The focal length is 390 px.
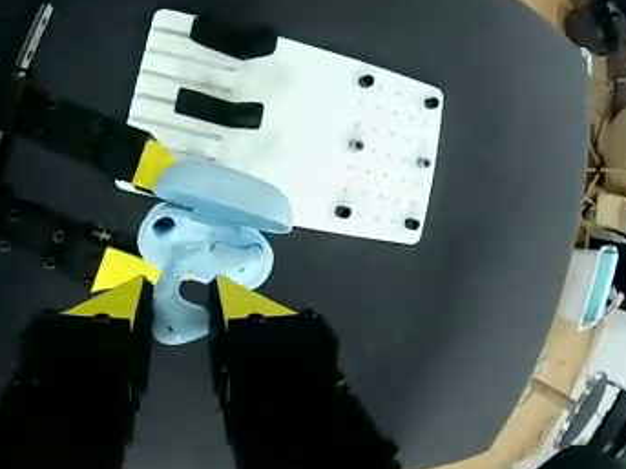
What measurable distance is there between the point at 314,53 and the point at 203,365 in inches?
11.99

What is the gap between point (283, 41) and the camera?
30.6 centimetres

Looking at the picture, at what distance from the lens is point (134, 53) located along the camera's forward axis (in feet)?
0.880

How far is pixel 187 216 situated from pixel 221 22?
208mm

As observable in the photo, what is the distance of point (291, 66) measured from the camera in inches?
12.29

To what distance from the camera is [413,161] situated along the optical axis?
37.3 centimetres

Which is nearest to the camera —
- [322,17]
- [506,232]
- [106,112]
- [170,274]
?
[170,274]

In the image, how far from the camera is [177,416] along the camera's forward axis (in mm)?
348

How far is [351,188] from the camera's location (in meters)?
0.353

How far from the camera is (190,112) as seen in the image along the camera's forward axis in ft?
0.886

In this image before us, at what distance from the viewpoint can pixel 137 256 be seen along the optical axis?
135 mm

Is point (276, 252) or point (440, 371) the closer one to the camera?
point (276, 252)

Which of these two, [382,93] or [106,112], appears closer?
[106,112]

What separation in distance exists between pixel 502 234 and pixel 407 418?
252 millimetres

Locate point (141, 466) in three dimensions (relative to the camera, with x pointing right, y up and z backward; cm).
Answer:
(-15.9, -27.4, -34.9)

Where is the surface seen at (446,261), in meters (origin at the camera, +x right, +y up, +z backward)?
(0.152, -0.037, -0.421)

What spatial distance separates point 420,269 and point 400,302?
40 mm

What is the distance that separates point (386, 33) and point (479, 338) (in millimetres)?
389

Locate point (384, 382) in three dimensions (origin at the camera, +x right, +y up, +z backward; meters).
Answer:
(0.092, -0.173, -0.426)

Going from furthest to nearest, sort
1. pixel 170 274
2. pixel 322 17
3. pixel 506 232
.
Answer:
pixel 506 232, pixel 322 17, pixel 170 274

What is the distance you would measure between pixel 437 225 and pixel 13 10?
0.471 metres

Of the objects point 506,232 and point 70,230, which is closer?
point 70,230

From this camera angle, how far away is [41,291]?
10.91 inches
